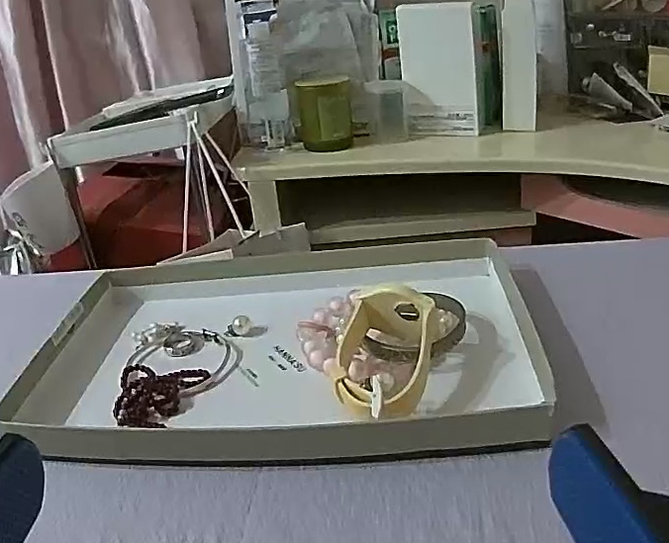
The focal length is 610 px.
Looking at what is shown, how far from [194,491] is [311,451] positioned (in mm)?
60

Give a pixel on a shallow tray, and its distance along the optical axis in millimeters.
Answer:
(537, 354), 305 millimeters

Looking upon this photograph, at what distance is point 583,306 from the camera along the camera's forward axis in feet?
1.25

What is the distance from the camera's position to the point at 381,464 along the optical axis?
11.04 inches

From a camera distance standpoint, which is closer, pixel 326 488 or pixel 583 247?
pixel 326 488

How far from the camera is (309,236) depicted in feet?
2.68

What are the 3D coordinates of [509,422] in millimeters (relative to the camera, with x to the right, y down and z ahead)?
(80, 69, 265)

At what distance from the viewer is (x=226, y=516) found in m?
0.26

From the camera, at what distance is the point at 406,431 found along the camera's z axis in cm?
26.9

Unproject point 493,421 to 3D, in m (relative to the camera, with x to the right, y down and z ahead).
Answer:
(0.072, 0.068, 0.264)

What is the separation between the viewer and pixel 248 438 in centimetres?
27.6

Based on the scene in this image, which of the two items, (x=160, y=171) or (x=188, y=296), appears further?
(x=160, y=171)

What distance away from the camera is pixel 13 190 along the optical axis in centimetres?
69.9

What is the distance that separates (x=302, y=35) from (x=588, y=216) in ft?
1.48

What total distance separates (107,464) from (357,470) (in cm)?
13.1

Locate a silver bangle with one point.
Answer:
(216,362)

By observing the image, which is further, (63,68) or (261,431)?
(63,68)

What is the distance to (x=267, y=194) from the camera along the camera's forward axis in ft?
2.56

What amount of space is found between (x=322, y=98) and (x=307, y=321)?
0.48 meters
